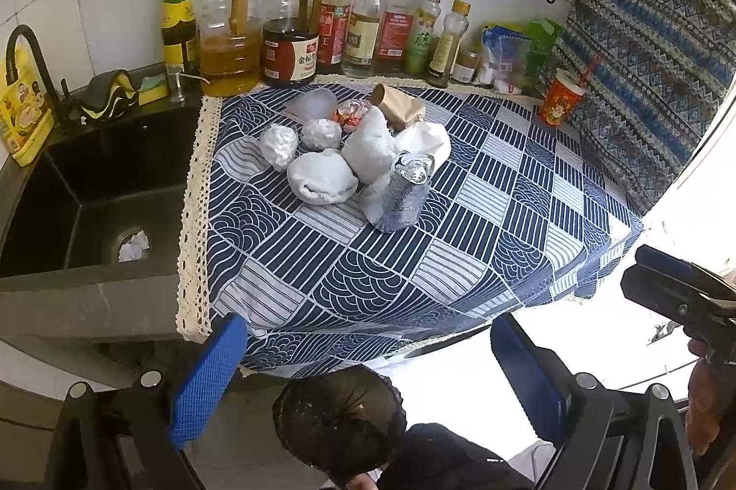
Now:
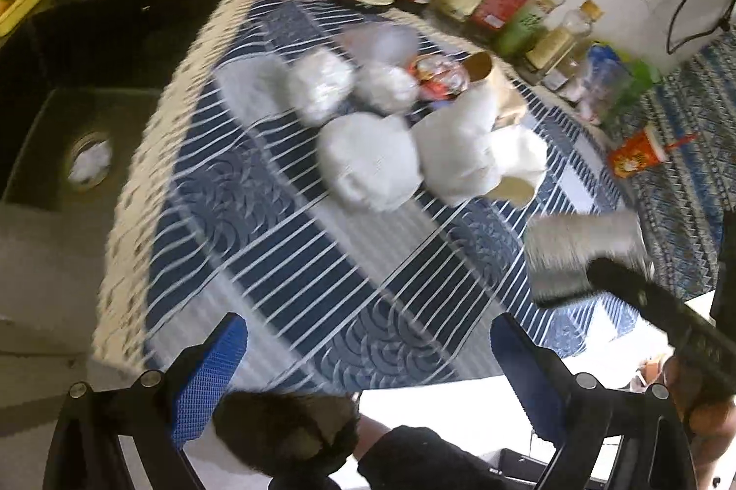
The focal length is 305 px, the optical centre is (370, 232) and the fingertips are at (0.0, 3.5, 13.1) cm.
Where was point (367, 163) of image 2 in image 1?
[316, 177]
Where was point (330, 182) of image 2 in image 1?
[299, 195]
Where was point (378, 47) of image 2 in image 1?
[308, 110]
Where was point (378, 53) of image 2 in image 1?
[309, 114]
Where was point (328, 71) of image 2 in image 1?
[280, 136]
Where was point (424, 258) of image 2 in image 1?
[373, 223]
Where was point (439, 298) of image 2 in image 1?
[390, 244]
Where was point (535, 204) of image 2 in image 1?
[458, 170]
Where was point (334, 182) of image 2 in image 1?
[300, 193]
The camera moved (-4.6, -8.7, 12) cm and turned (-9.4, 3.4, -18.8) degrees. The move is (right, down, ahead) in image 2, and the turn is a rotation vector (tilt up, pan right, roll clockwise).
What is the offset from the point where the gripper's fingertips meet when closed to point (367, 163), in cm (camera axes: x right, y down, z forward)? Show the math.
In image 1: (316, 177)
Lens distortion: small
Without the rotation = (316, 177) rotated by (9.4, -3.4, 18.8) degrees = (325, 104)
Shift in y = 104 - 163 = -59 px
Pixels from centre = 104 - 232 = -128 px
Depth = (focal length × move down - pixels from centre × move ahead) / shift = (305 × (-8.7) - (-128) × 12) / (-59) = (-2653.5 - (-1536)) / (-59) = -1117.5 / (-59) = 18.9 cm
Right of the camera = (x - centre x) × depth / focal length = (367 - 370) × 18.9 / 305 = -0.2 cm
Down from the camera = (y - centre y) × depth / focal length = (163 - 232) × 18.9 / 305 = -4.3 cm
Offset = (right, down, depth) - fingertips = (-0.2, -4.3, 18.9) - (0.0, 3.5, 13.1) = (-0.2, -7.8, 5.8) cm
Would the fingertips close on that exact spot? no
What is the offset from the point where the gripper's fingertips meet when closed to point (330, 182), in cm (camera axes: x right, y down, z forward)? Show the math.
In image 1: (299, 195)
Lens distortion: small
Without the rotation = (299, 195) rotated by (9.4, -3.4, 18.8) degrees = (302, 117)
Shift in y = 117 - 182 = -65 px
Pixels from centre = 117 - 232 = -115 px
Depth = (focal length × move down - pixels from centre × move ahead) / shift = (305 × (-8.7) - (-115) × 12) / (-65) = (-2653.5 - (-1380)) / (-65) = -1273.5 / (-65) = 19.6 cm
Right of the camera = (x - centre x) × depth / focal length = (330 - 370) × 19.6 / 305 = -2.6 cm
Down from the camera = (y - centre y) × depth / focal length = (182 - 232) × 19.6 / 305 = -3.2 cm
Offset = (right, down, depth) - fingertips = (-2.6, -3.2, 19.6) - (0.0, 3.5, 13.1) = (-2.6, -6.7, 6.5) cm
Would the fingertips close on that exact spot? no
